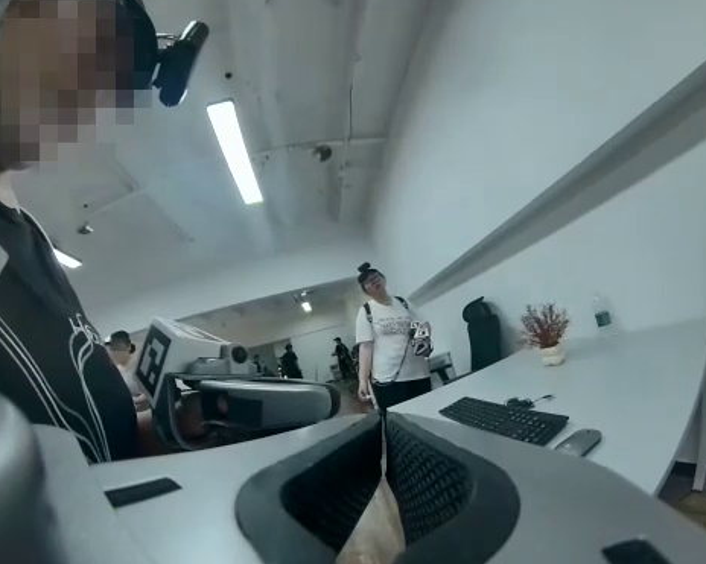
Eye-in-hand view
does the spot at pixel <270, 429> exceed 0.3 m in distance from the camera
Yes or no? No.
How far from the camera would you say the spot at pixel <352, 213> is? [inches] 144.6 in.
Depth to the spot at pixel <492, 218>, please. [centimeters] 117.0 cm.
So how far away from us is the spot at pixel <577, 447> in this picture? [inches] 9.2 in.
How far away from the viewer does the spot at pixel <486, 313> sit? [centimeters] 144.1 cm.
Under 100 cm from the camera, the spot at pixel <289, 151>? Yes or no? No.
